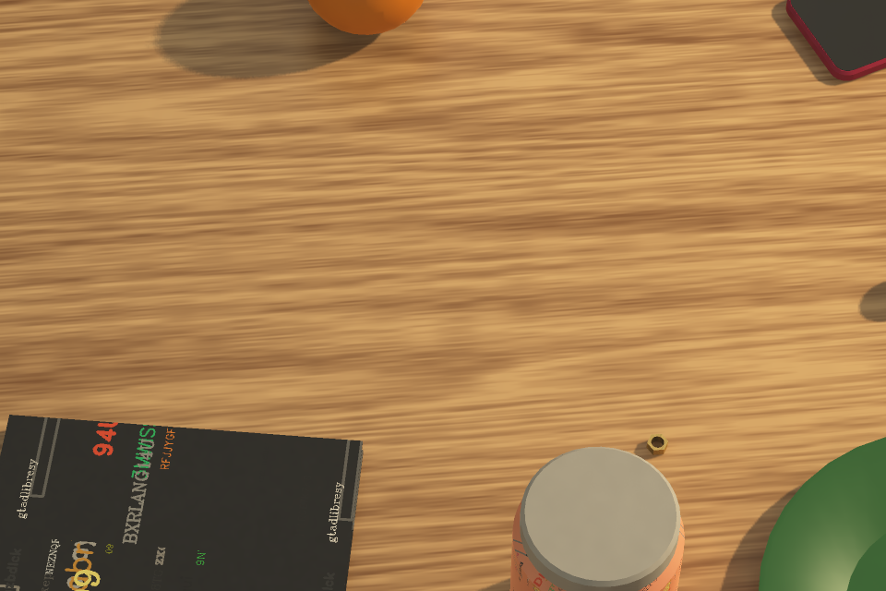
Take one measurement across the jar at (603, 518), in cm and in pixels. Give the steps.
Actual size: about 7.7 cm
Endpoints: (514, 518), (681, 518)
Apparent size = 681 - 514 = 167 px
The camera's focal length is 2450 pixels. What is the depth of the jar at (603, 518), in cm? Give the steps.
Distance = focal length * actual size / apparent size = 2450 * 7.7 / 167 = 113.0 cm
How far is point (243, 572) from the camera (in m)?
1.226
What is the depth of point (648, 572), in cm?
111.0
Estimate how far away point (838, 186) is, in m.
1.374
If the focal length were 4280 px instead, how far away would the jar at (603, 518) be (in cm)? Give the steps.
Distance = focal length * actual size / apparent size = 4280 * 7.7 / 167 = 197.3 cm
